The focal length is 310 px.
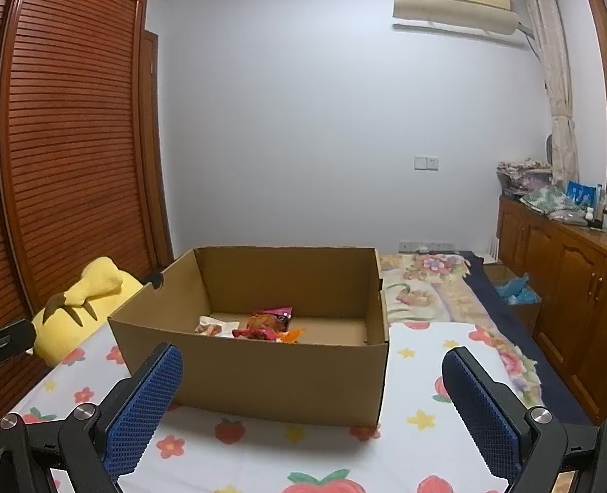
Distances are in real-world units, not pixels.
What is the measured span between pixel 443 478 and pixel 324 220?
6.764 ft

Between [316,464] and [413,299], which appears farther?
[413,299]

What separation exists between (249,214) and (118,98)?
4.490ft

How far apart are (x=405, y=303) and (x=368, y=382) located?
898 millimetres

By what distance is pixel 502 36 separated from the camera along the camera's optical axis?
156.9 centimetres

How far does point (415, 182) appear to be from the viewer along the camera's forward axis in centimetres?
205.4

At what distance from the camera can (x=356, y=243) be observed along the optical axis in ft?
7.424

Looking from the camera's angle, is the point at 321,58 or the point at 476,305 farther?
the point at 321,58

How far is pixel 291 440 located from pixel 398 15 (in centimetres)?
228.7

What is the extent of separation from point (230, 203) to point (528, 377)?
213.2cm

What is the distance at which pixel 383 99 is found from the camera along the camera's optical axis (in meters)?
1.901

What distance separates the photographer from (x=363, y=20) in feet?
5.657

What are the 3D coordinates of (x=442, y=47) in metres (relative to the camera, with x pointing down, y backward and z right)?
(-1.394, -1.702, 0.949)

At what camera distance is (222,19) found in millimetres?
1834

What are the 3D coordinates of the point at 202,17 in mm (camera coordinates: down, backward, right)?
(-1761, -1839, -781)

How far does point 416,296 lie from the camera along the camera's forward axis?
1.154 m

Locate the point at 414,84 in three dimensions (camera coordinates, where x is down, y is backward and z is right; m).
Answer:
(-1.108, -1.830, 0.741)

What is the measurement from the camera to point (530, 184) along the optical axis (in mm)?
1622

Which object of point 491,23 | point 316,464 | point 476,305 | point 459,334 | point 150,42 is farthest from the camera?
point 150,42

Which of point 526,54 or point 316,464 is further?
point 526,54

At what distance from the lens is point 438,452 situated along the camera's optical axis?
252 millimetres

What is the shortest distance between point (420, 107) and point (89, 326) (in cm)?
214.7

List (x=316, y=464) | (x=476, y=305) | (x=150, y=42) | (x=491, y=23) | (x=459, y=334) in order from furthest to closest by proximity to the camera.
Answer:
(x=150, y=42) > (x=491, y=23) > (x=476, y=305) > (x=459, y=334) > (x=316, y=464)
